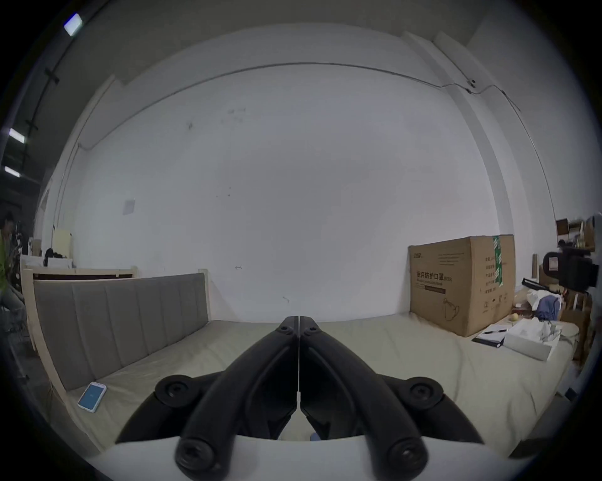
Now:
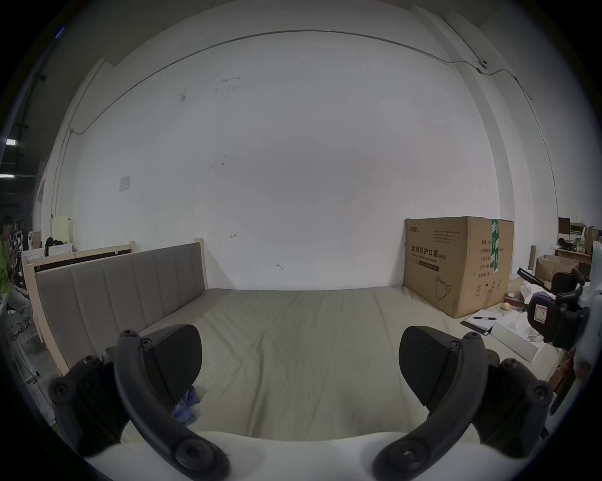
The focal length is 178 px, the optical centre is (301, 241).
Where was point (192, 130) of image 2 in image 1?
[198, 160]
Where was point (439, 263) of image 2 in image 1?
[446, 286]
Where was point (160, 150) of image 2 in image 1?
[166, 177]
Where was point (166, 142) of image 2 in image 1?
[172, 170]
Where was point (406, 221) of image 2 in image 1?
[410, 248]
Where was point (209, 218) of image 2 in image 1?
[214, 249]
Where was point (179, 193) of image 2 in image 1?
[184, 222]
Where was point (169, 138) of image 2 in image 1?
[176, 166]
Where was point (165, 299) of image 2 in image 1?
[168, 328]
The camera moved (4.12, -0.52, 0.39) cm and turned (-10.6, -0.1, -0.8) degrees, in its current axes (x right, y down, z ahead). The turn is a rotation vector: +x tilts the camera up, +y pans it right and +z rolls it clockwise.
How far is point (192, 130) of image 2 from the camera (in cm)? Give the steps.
Same point in image 1: (198, 160)
Lens distortion: too large to triangulate
Estimated depth ≈ 116.8 cm
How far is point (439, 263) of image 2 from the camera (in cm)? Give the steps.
Same point in image 1: (446, 286)
Lens distortion: too large to triangulate
Estimated depth ≈ 77.8 cm
